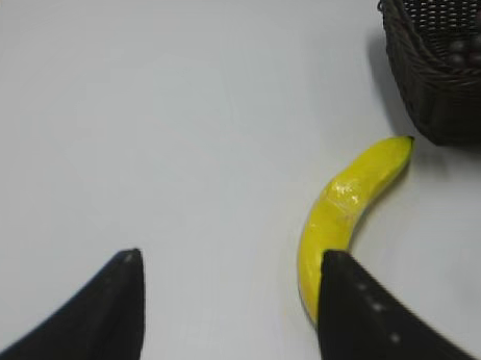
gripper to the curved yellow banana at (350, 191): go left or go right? Right
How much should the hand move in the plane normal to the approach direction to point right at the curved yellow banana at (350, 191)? Right: 8.9 centimetres and down: 8.6 centimetres
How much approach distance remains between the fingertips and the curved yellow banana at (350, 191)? 23.7 centimetres
